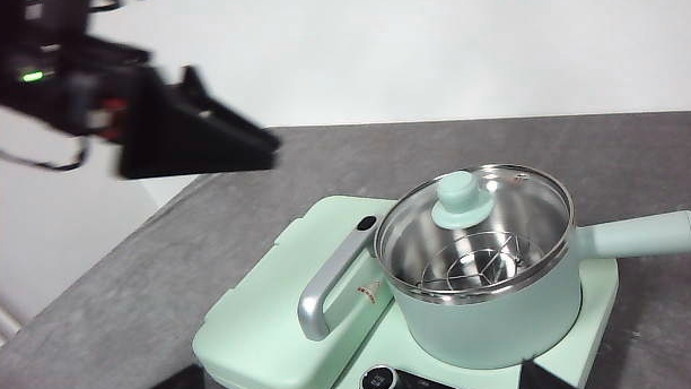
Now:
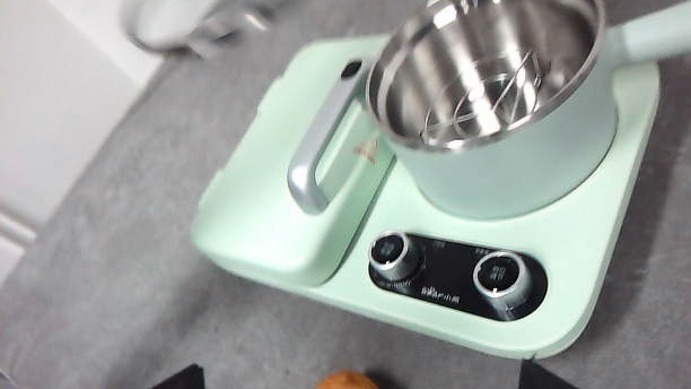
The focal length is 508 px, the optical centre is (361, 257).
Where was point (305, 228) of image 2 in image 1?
[304, 352]
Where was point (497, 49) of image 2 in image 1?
[487, 227]
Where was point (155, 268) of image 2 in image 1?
[142, 372]
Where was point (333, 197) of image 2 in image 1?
[334, 327]
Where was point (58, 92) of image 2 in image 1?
[78, 194]
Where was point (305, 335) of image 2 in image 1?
out of view
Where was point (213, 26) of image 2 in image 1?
hidden
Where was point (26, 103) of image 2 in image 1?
[45, 199]
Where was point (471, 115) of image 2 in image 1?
[461, 275]
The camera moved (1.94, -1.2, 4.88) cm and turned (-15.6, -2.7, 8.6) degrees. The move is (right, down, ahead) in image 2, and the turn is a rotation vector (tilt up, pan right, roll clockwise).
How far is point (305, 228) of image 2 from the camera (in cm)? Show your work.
In image 1: (304, 352)
Lens distortion: small
Without the rotation = (304, 352) rotated by (15.6, 2.7, -8.6) degrees = (333, 218)
Disparity in x = 333 - 305 = 28 px
Pixels from centre = 333 - 361 = -28 px
Depth = (focal length × move right - pixels from centre × move ahead) / disparity = (508 × 1.94 - (-28) × 4.88) / 28 = (985.52 - (-136.64)) / 28 = 1122.16 / 28 = 40.1 cm
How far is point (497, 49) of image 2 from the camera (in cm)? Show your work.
In image 1: (487, 227)
Lens distortion: small
Without the rotation = (487, 227) rotated by (15.6, 2.7, -8.6) degrees = (504, 59)
Disparity in y = 59 - 49 = 10 px
Pixels from centre = 59 - 257 = -198 px
Depth = (focal length × move down - pixels from centre × move ahead) / disparity = (508 × (-1.2) - (-198) × 4.88) / 10 = (-609.6 - (-966.24)) / 10 = 356.64 / 10 = 35.7 cm
